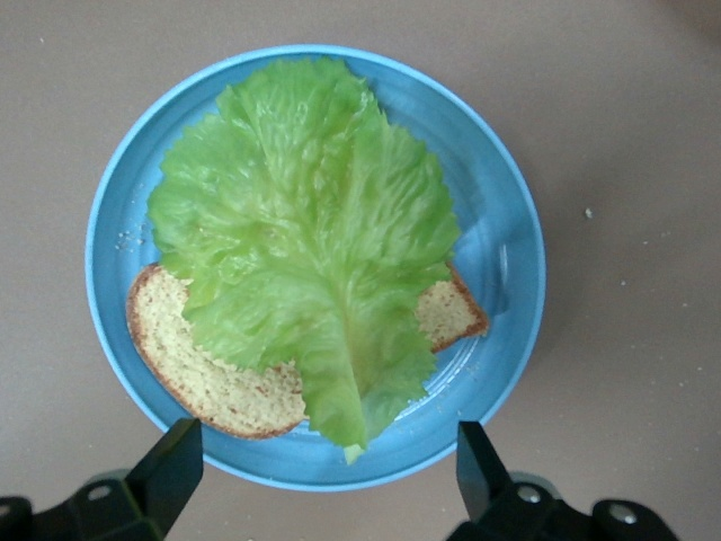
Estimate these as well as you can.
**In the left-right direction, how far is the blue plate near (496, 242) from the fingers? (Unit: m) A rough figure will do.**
Approximately 0.07 metres right.

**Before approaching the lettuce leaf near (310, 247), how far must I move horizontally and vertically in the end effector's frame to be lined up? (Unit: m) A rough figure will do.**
Move 0.01 metres left and 0.07 metres up.

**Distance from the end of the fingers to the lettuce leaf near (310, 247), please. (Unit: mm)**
The gap is 70 millimetres.

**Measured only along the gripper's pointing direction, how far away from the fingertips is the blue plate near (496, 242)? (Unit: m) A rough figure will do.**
Close to 0.03 metres.

